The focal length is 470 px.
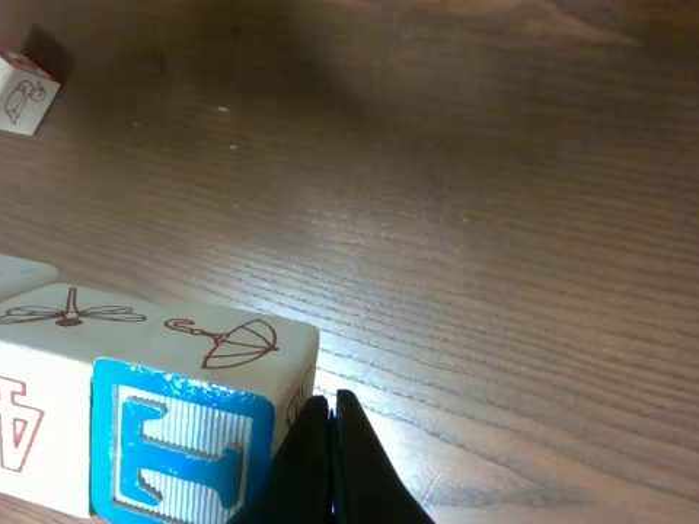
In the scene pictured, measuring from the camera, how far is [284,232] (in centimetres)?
21.0

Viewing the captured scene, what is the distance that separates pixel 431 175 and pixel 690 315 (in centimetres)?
11.3

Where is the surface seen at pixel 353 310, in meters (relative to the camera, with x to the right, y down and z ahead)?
(0.001, 0.021, 0.209)

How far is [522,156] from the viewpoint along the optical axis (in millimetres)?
193

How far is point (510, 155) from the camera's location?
0.637ft

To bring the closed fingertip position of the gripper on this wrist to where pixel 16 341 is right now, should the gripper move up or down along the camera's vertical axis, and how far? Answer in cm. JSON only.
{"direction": "up", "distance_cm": 2.1}

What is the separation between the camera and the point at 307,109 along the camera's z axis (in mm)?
204

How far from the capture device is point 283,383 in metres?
0.07

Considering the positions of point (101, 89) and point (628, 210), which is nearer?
point (628, 210)

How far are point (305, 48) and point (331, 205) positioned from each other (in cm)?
6.9

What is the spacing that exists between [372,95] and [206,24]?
83mm

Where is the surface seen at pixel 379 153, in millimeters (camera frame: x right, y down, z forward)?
(12, -46, 202)

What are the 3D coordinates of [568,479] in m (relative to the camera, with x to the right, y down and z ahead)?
(0.091, 0.090, 0.201)

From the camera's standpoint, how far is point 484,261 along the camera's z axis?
0.653 ft

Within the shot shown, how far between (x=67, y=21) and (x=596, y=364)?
11.19 inches

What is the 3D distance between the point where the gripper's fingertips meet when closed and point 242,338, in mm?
26

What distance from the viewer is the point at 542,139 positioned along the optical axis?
192mm

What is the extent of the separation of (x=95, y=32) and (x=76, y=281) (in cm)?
12.1

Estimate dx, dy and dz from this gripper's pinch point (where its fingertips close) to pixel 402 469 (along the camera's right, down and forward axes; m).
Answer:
(0.030, 0.058, 0.117)

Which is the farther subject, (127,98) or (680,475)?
(127,98)

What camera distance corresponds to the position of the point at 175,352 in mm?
76

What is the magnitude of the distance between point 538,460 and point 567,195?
0.362 feet

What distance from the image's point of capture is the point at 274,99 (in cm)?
20.6

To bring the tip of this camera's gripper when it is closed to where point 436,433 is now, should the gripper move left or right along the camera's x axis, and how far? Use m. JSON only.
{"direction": "right", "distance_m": 0.044}

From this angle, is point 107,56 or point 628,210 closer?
point 628,210
